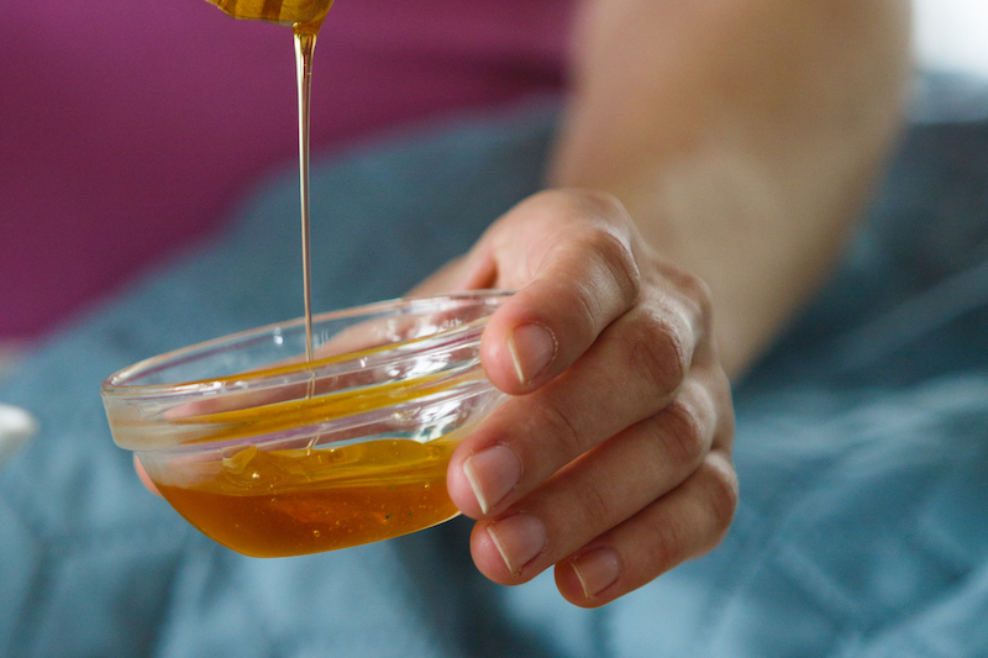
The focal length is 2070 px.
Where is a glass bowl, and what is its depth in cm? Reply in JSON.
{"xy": [310, 424], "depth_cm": 41.8}
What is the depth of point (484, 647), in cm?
53.6
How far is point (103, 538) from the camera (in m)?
0.565
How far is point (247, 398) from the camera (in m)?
0.423
